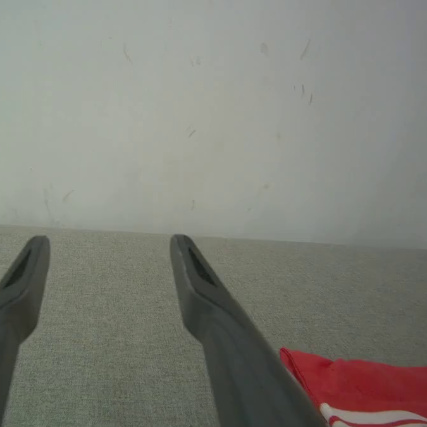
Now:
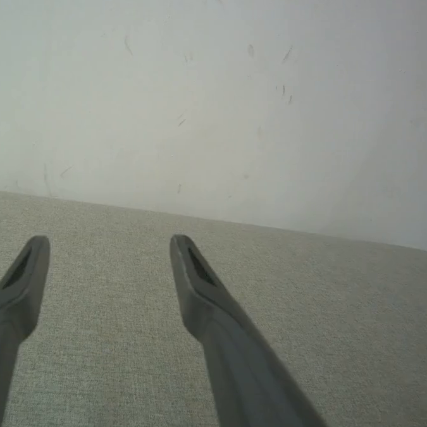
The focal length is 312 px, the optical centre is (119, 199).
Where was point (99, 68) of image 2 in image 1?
[98, 79]
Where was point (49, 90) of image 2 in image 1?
[44, 105]
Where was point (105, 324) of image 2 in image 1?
[124, 399]
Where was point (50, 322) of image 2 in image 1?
[56, 402]
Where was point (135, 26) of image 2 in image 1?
[135, 31]
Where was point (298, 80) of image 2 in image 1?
[317, 78]
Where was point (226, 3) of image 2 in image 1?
out of view
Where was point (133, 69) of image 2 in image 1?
[135, 77]
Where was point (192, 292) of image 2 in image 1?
on the gripper
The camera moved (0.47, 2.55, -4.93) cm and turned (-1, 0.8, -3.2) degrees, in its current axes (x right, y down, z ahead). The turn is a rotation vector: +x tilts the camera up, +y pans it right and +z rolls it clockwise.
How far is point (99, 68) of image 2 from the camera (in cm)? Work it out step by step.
In image 1: (98, 79)
Lens distortion: small
Without the rotation = (98, 79) rotated by (1, -0.8, 3.2) degrees = (100, 71)
Disparity in y = 71 - 68 = 3 px, too small to triangulate
Estimated depth ≈ 51.3 cm
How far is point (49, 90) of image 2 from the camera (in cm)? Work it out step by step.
In image 1: (44, 105)
Lens distortion: small
Without the rotation = (44, 105) rotated by (1, -0.8, 3.2) degrees = (45, 94)
Disparity in x = 45 - 49 = -4 px, too small to triangulate
Estimated depth ≈ 52.9 cm
